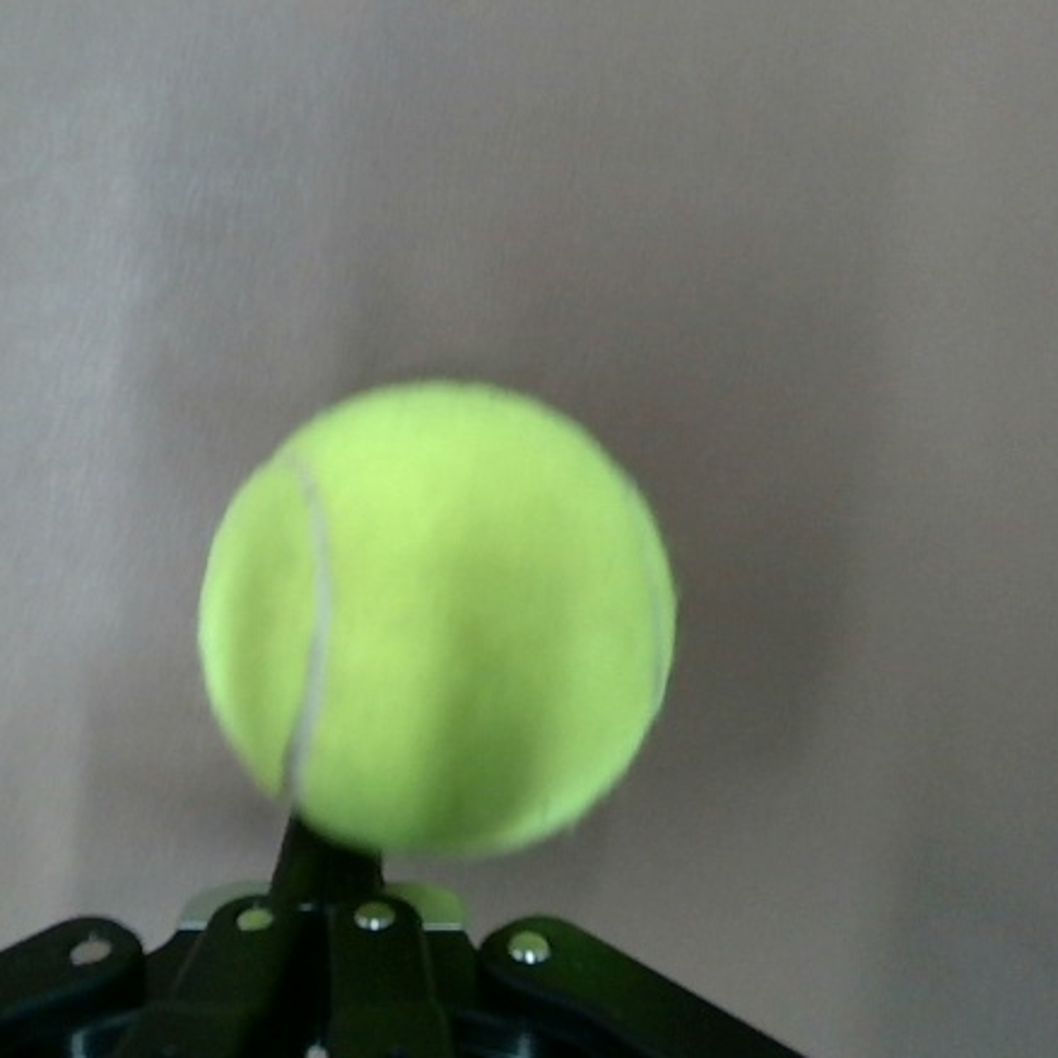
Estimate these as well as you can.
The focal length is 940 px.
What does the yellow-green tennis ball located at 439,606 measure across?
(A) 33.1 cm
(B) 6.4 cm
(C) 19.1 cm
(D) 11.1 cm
(B) 6.4 cm
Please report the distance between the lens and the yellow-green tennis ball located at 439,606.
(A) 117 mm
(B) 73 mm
(A) 117 mm
